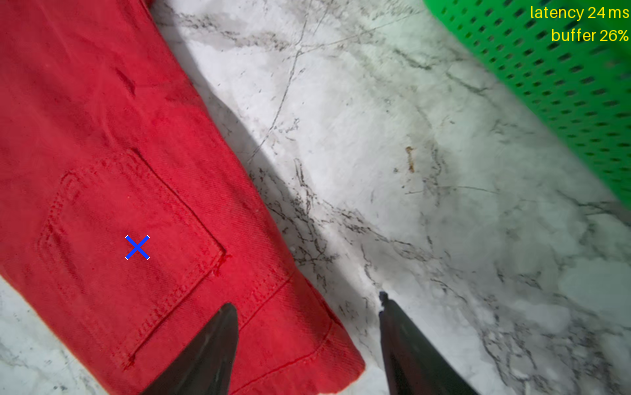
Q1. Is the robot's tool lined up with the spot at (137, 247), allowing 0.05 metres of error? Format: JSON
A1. {"value": false}

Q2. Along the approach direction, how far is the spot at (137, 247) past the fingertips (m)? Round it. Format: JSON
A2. {"value_m": 0.06}

